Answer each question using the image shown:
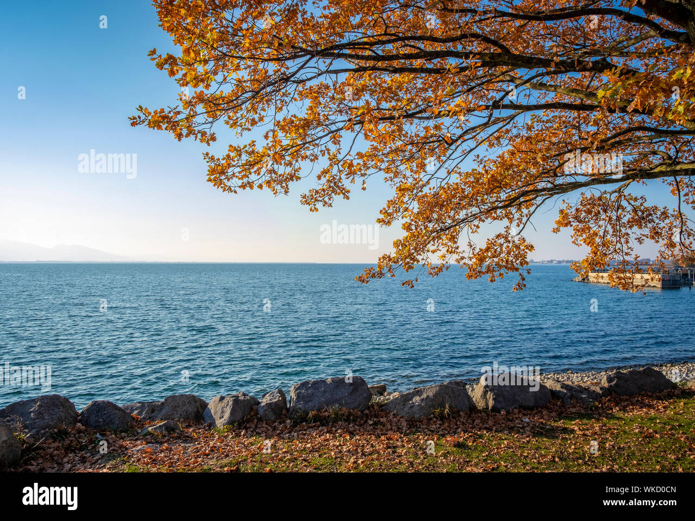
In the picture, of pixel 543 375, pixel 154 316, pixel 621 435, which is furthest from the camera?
pixel 154 316

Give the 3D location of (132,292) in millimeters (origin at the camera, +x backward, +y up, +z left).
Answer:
(-77032, -6612, 44548)

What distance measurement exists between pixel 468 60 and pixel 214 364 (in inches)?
938

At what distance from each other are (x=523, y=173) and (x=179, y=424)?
12341mm

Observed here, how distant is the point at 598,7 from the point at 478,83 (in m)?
2.27

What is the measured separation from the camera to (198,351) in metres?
28.5

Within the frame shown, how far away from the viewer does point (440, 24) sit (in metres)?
7.59

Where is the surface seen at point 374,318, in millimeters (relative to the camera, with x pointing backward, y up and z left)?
(-43077, -6746, -3154)

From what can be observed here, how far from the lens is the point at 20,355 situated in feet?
89.7

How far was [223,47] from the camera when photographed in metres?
5.87

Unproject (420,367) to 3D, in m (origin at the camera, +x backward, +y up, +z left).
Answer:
(-23.93, -6.88, -4.71)

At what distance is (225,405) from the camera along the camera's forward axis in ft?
38.8

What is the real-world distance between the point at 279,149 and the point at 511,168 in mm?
6481

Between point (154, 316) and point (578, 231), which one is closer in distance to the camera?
point (578, 231)

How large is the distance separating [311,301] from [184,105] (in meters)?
54.5

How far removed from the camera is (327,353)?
27850 mm

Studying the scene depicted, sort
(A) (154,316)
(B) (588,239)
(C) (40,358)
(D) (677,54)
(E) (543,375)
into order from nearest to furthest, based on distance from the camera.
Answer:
(D) (677,54) → (B) (588,239) → (E) (543,375) → (C) (40,358) → (A) (154,316)

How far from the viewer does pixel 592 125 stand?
10.7 meters

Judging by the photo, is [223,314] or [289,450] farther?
[223,314]

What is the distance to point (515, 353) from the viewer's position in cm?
2748

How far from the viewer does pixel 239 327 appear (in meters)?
37.6

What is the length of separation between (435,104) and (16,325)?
4891cm

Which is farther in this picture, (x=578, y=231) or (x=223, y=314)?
(x=223, y=314)
